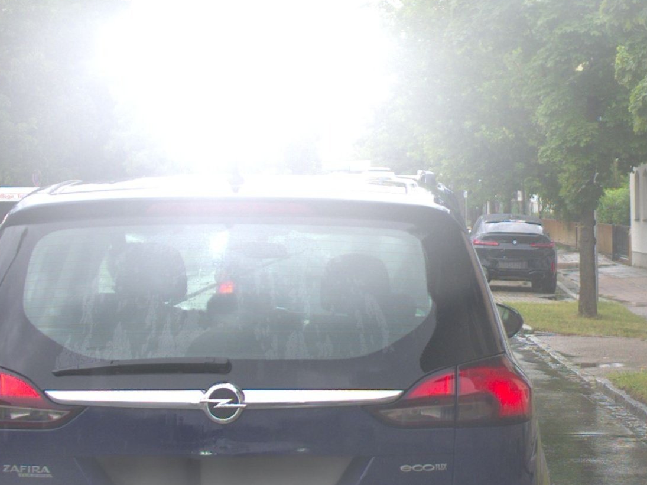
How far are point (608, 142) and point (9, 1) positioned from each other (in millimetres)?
34186

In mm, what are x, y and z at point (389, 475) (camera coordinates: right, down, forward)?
(169, 590, 5162)

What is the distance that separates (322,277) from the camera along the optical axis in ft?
17.3

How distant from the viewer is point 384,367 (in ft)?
17.4

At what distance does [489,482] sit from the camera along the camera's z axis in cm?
530

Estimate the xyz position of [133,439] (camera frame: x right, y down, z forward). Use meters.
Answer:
(-0.48, 0.49, 5.14)

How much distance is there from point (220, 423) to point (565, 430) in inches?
36.3

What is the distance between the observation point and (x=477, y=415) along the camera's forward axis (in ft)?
17.3

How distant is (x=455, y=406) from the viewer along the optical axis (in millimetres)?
5267

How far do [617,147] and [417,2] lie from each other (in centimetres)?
3173

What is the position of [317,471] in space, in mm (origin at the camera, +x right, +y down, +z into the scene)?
(-15, 582, 5195)

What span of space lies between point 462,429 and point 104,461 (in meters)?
0.92

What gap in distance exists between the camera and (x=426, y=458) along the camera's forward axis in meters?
5.18

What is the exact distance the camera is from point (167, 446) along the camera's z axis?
5184mm

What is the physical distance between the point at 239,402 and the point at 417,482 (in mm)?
497

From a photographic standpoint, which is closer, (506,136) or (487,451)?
(487,451)

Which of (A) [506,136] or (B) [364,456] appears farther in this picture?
(A) [506,136]

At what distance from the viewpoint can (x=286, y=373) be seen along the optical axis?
517 cm

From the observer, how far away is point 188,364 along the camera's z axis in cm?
524

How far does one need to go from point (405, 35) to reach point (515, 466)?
49174 millimetres
